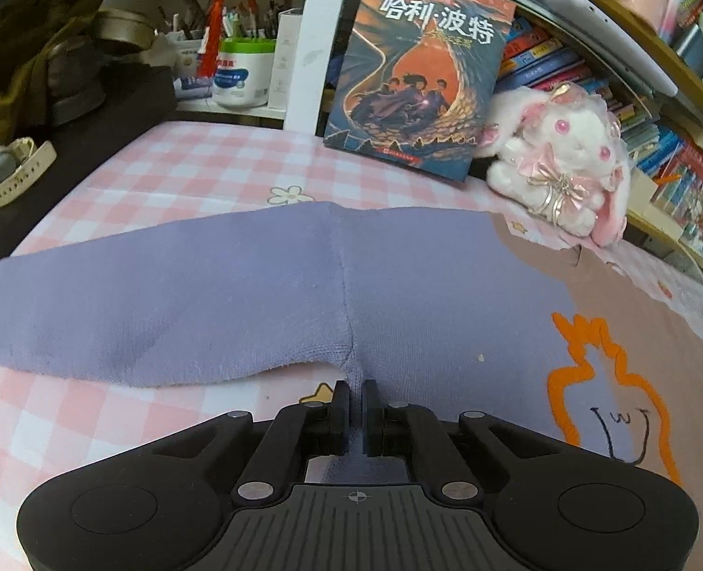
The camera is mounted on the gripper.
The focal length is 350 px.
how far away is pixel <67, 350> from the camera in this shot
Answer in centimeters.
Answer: 14.1 centimeters
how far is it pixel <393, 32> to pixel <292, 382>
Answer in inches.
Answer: 14.0 inches
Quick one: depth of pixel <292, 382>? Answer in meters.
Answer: 0.163 meters
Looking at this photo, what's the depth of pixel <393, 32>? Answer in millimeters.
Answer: 300 millimeters
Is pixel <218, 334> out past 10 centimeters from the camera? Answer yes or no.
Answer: yes
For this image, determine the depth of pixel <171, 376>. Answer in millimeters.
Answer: 151 millimeters
